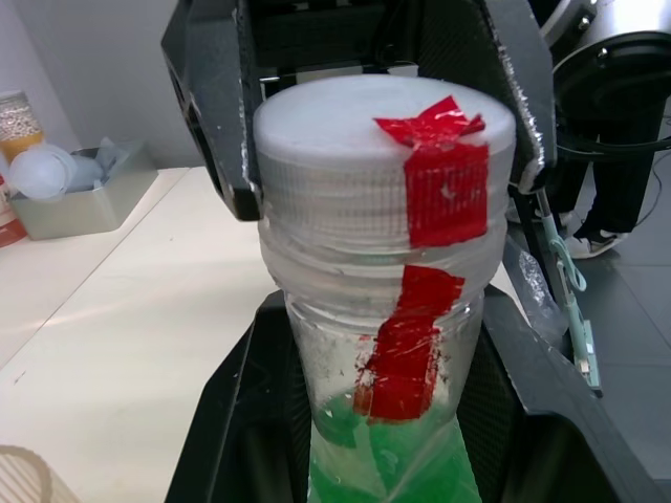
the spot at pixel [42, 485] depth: 12.4 centimeters.
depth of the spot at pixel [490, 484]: 6.2 centimeters.
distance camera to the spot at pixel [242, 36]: 6.6 centimeters.
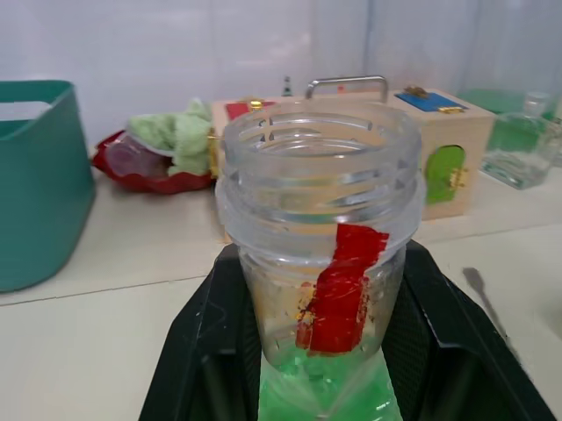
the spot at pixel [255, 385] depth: 7.0 centimeters.
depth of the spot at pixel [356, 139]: 7.6 centimeters.
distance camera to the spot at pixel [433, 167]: 37.9 centimeters.
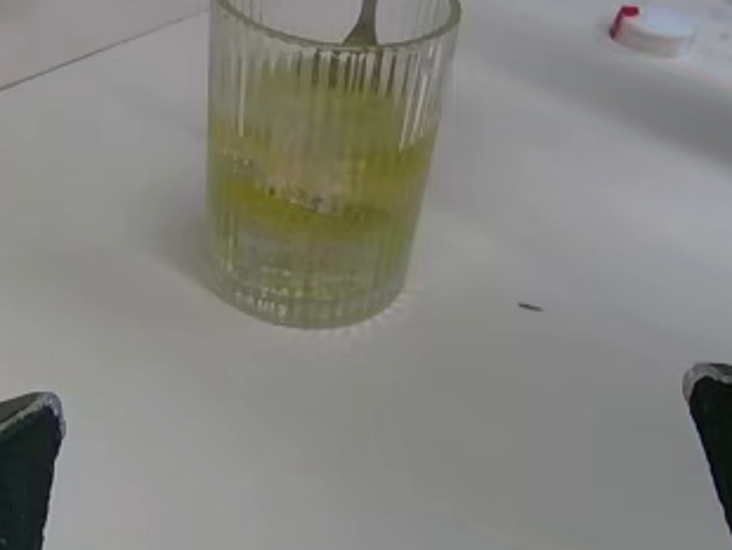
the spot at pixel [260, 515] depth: 23.1 centimeters.
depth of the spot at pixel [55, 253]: 30.0 centimeters.
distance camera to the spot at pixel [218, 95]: 25.3 centimeters.
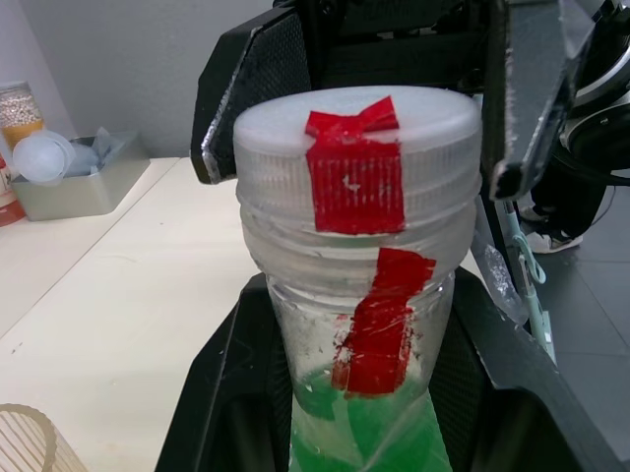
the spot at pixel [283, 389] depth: 6.5 centimeters.
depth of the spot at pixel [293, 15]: 9.5 centimeters.
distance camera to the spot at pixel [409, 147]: 5.1 centimeters.
